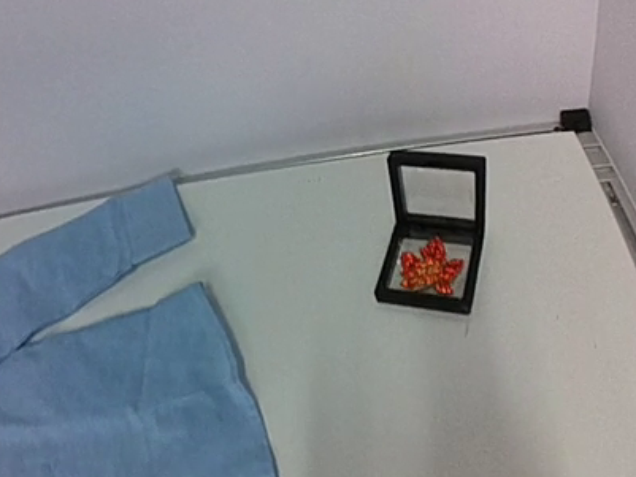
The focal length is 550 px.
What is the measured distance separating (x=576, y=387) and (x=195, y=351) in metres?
0.262

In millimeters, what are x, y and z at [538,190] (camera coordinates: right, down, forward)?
(184, -40, 431)

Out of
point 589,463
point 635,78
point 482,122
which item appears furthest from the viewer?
point 482,122

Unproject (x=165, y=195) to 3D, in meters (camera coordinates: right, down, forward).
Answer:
(-0.145, -0.042, 0.508)

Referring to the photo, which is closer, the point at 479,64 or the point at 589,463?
the point at 589,463

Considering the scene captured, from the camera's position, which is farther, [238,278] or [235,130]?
[235,130]

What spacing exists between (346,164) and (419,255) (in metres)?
0.136

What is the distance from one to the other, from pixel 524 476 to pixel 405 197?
0.733 feet

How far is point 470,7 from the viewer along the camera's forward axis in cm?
42.5

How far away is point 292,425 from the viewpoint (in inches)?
13.27

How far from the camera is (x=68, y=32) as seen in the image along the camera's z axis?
1.411ft

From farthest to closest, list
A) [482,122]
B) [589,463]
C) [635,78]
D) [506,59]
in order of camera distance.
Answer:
[482,122], [506,59], [635,78], [589,463]

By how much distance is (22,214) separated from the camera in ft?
1.850

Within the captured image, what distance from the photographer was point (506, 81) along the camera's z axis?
47.9 centimetres

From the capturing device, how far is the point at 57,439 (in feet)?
1.147

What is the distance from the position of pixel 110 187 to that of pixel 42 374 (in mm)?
244

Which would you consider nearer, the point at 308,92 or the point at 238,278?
the point at 238,278

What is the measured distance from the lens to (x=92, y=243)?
0.490m

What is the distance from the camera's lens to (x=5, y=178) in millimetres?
554

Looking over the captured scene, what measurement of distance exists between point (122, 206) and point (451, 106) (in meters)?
0.333

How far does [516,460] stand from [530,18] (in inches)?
14.07

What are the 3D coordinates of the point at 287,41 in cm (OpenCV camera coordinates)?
(-2.4, -17.0, 45.1)

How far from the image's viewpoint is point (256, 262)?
438 millimetres
